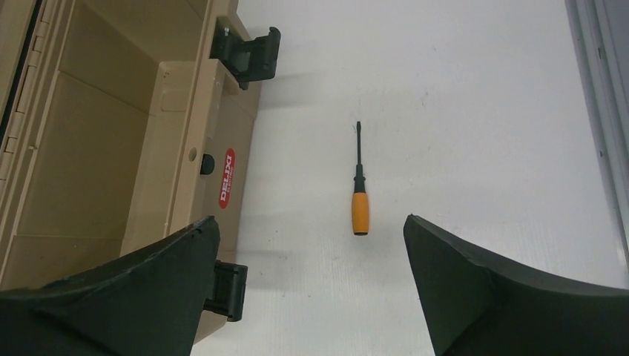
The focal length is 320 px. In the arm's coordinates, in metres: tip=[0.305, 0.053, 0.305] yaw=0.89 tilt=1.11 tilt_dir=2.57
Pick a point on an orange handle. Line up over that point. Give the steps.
Orange handle: at (359, 199)
Going straight down, the gripper lands at: (363, 239)
Error right in the picture ≈ -0.002 m
Error up in the picture ≈ 0.051 m
Picture right, in the arm's axes = (cos(yaw), sin(yaw)) = (cos(0.89), sin(0.89)) = (0.629, 0.777)
Picture up, in the arm's axes = (-sin(yaw), cos(yaw)) = (-0.777, 0.629)
Move = error right × picture right + error up × picture up = -0.002 × (0.629, 0.777) + 0.051 × (-0.777, 0.629) = (-0.041, 0.031) m
Goal = tip + move = (0.305, 0.053) + (-0.041, 0.031) = (0.264, 0.084) m
Distance to move = √((-0.041)² + 0.031²) = 0.051 m
Lined up before the move (within 0.02 m)? 0.051 ≥ 0.02, so no
